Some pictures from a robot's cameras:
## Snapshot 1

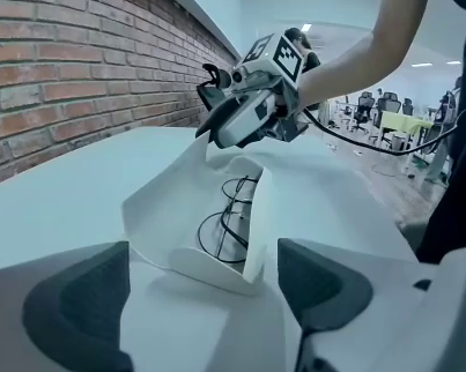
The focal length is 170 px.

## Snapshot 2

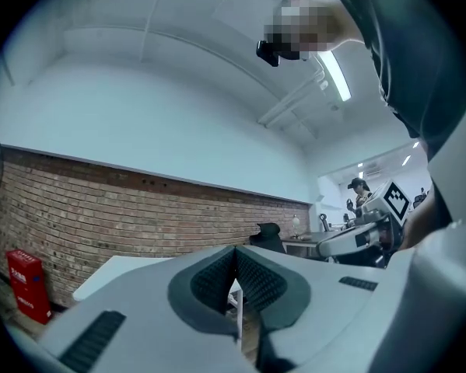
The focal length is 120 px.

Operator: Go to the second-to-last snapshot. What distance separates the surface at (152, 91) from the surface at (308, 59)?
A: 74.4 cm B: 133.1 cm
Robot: A
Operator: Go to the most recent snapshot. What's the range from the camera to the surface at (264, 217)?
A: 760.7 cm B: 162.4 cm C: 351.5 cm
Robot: B
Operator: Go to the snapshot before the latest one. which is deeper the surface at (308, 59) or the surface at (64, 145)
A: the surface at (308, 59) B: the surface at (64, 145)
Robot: B
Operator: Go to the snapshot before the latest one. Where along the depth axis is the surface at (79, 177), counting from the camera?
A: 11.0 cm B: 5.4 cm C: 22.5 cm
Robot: C
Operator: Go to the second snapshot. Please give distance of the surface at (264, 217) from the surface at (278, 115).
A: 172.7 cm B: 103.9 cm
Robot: A
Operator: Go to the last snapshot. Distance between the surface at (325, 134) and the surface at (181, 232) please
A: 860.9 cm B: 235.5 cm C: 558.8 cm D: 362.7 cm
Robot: D
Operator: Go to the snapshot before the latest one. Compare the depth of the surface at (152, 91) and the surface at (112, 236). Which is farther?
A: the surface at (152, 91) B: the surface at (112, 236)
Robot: A
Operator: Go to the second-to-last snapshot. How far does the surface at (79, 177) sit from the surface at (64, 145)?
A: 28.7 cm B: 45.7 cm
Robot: A
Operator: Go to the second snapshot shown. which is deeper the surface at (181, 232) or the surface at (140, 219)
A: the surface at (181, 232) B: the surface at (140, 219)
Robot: A
